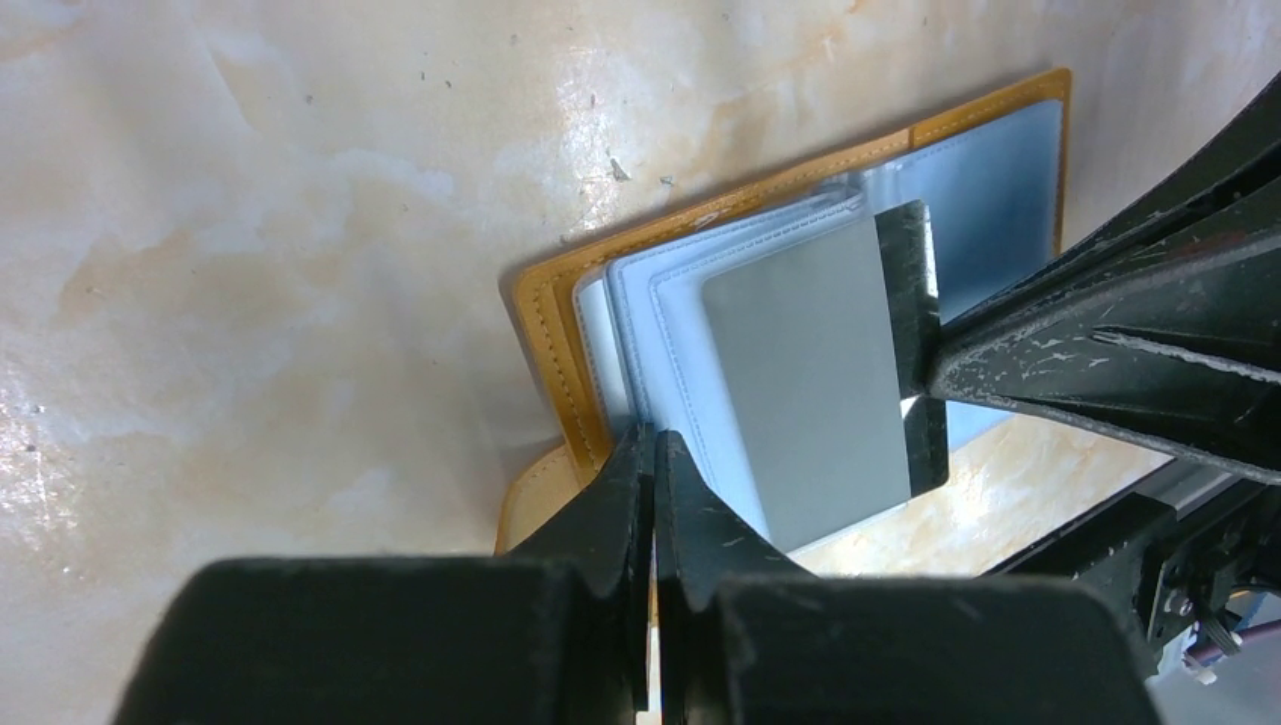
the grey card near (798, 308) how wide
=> 0.042m
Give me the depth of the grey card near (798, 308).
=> 0.147m
